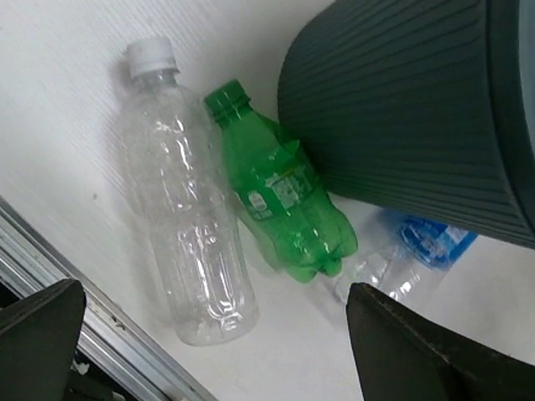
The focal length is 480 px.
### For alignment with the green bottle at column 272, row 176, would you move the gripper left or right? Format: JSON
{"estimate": "right"}

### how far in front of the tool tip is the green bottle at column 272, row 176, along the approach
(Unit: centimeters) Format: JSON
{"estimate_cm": 15.9}

